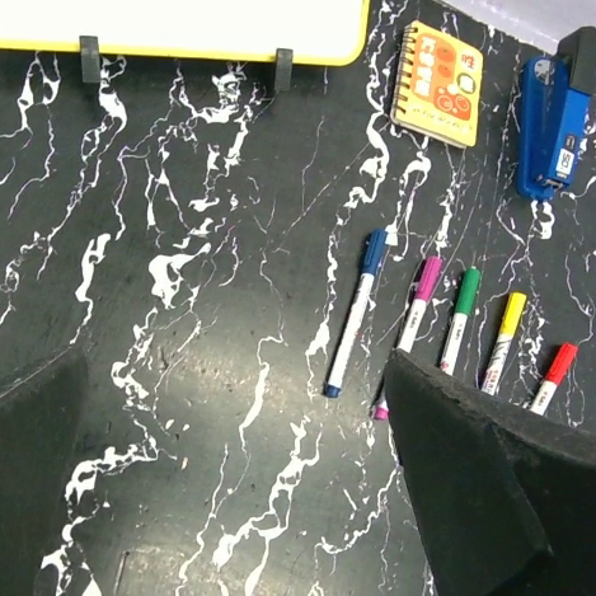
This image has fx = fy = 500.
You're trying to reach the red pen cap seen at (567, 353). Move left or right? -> right
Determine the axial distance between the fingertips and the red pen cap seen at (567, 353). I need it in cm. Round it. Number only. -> 15
